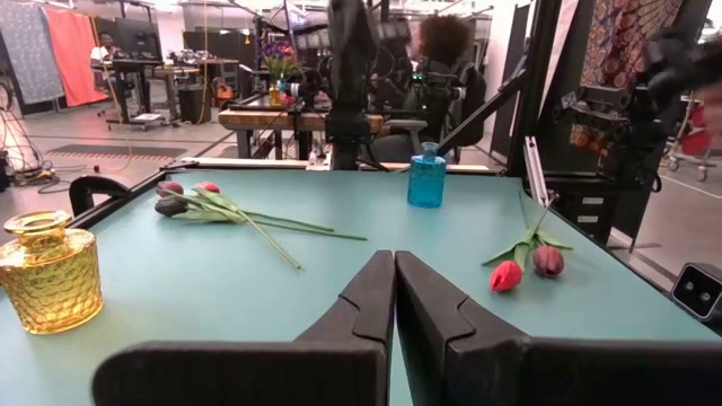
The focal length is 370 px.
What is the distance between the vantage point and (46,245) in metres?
0.32

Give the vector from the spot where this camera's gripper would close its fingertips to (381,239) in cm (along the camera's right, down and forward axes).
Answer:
(1.6, 2.8, 40.9)

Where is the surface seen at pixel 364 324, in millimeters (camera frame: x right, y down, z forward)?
(0, 20, 63)

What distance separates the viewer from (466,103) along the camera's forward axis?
5.600 ft

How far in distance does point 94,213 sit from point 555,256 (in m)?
0.65

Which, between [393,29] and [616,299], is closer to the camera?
[616,299]

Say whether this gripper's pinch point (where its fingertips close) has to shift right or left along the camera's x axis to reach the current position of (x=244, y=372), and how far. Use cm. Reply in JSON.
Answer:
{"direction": "left", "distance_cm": 2.1}

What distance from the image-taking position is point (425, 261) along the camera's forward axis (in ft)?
1.53

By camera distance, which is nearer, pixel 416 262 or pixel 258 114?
pixel 416 262

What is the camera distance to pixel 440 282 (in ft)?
0.27

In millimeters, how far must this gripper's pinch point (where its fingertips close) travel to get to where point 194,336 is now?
289

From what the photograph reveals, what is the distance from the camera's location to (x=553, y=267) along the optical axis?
43.0cm

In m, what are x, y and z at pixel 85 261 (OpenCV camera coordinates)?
(-0.260, 0.051, 0.337)

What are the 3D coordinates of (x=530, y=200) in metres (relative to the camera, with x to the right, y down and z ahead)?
(0.315, -0.011, 0.685)

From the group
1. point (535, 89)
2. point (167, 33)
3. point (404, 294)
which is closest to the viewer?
point (404, 294)

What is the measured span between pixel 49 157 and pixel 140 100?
1.64m

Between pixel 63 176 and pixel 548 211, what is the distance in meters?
4.03

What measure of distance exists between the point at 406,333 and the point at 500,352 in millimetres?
43

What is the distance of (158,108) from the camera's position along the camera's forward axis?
210.01 inches

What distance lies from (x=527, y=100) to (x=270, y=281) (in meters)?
0.60

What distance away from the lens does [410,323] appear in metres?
0.08

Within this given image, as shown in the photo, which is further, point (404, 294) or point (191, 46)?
point (191, 46)

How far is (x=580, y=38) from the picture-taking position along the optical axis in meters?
3.06

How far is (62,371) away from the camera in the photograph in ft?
0.94

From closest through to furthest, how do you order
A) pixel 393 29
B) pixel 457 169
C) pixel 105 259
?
pixel 105 259 → pixel 393 29 → pixel 457 169

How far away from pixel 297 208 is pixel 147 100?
5.59 metres

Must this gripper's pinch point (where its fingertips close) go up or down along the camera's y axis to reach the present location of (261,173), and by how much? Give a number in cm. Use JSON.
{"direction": "up", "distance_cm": 9.0}
